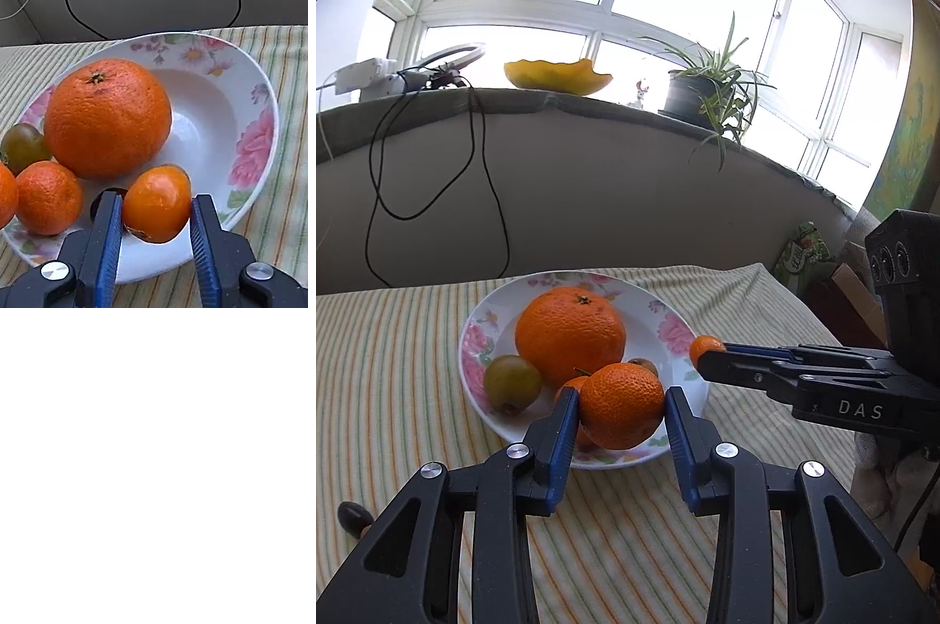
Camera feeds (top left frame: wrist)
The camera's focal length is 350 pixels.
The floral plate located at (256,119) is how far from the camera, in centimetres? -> It's roughly 17.8cm from the lens.
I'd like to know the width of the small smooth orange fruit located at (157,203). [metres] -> Probably around 0.023m.
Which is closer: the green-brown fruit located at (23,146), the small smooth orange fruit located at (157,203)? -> Pretty sure it's the small smooth orange fruit.
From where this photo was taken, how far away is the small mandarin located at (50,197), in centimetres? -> Maybe 16.4cm.
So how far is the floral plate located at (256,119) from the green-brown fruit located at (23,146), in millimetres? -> approx 134mm
